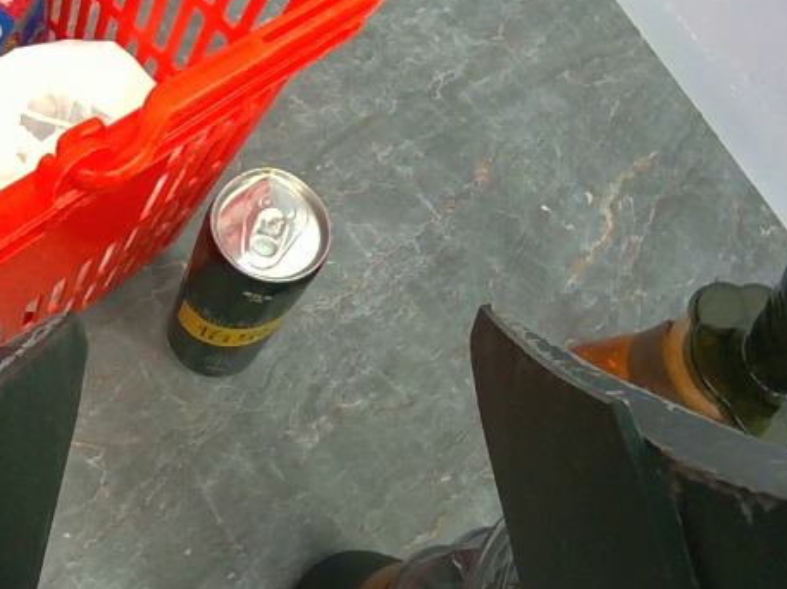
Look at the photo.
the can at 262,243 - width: 5.1 centimeters
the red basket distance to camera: 33.5 centimeters
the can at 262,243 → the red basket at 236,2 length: 11.1 centimeters
